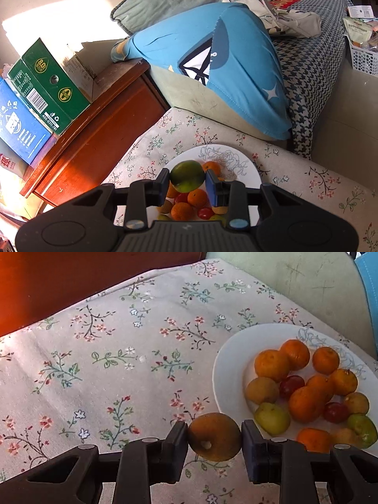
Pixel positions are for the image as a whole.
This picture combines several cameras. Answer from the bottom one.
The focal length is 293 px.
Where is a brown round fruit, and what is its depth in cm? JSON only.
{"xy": [214, 436], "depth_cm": 13.4}
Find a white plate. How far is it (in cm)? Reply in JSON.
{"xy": [228, 360], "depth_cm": 28.3}
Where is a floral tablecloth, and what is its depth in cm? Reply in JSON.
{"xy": [68, 360], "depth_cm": 25.0}
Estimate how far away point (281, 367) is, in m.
0.27
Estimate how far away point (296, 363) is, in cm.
29.2
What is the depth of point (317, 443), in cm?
21.4
